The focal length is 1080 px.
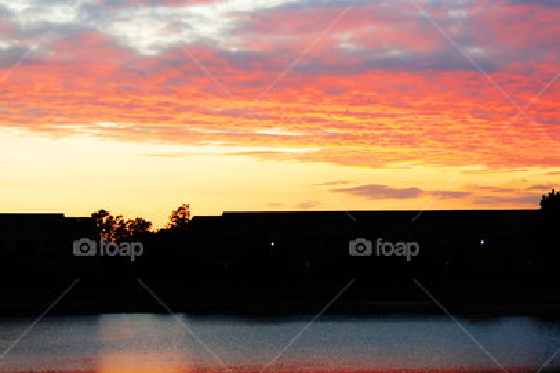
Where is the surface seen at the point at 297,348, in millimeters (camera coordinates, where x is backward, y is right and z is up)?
(-33400, 533, -5048)

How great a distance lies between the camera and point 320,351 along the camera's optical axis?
106ft

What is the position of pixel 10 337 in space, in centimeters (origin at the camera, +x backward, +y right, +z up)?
(-4004, -985, -556)

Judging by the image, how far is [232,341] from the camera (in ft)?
122

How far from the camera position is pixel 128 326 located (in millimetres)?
48627

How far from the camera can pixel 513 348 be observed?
3277 cm

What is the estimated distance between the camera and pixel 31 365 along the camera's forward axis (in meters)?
28.8

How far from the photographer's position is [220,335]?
135 feet

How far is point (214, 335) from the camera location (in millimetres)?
41236

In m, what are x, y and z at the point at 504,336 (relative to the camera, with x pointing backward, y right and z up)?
(-38.94, 8.22, -5.48)

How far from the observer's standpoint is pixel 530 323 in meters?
47.1

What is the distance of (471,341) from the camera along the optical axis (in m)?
35.8
